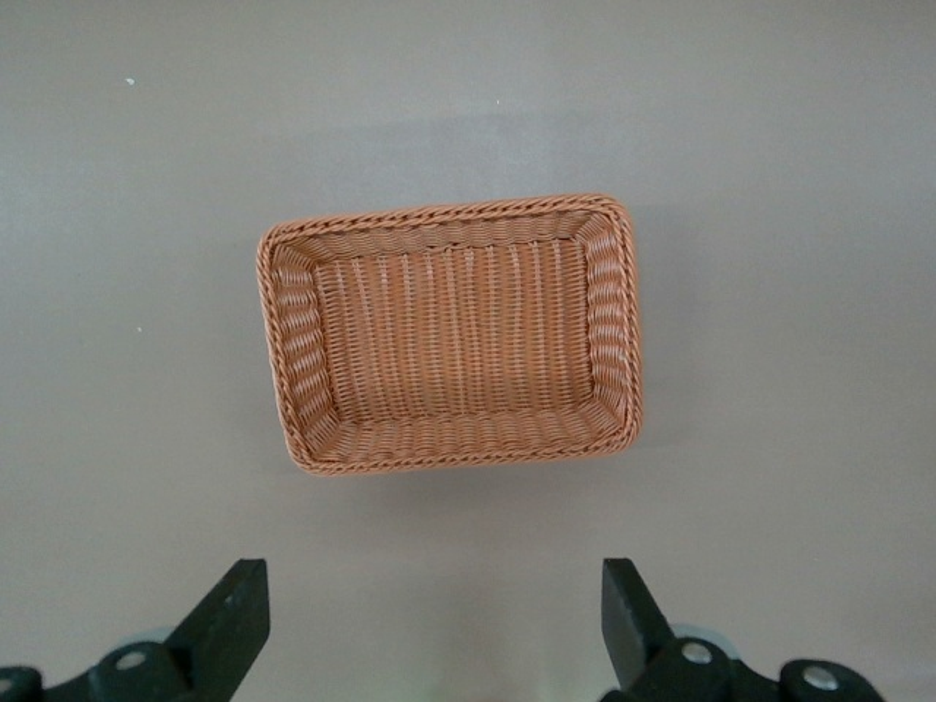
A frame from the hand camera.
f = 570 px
> How far would the fingers have to move in a straight line to touch the brown basket at pixel (449, 335)? A rough figure will do. Say it as you would aloud.
Seventeen inches.
